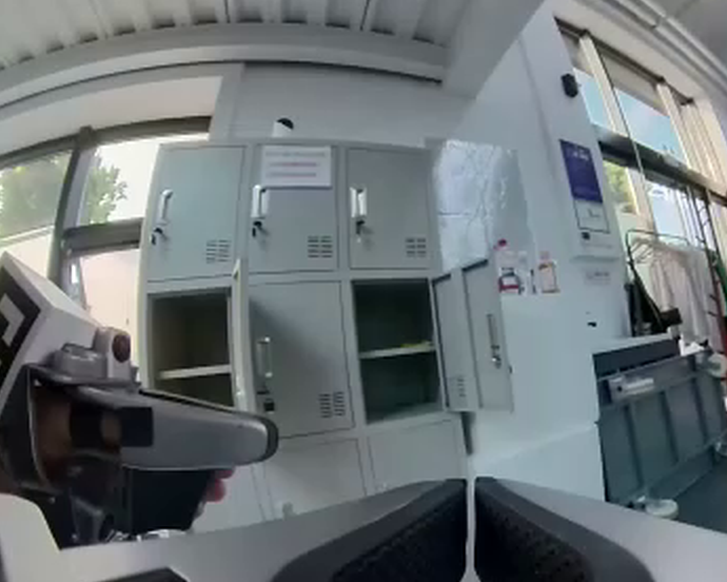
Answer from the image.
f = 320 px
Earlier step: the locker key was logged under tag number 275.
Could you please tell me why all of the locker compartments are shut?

They aren't all shut; some are open.

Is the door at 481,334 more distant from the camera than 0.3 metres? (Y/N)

Y

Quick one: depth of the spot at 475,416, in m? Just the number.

0.868

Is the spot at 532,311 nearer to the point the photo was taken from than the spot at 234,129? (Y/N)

Y

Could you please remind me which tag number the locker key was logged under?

Tag number 275

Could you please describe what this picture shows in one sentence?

A wide-angle view from a gripper shows a bank of grey metal lockers, some of them open, in a bright room with large windows.

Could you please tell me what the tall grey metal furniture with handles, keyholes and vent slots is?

A set of lockers

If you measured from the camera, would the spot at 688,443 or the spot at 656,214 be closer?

spot at 688,443

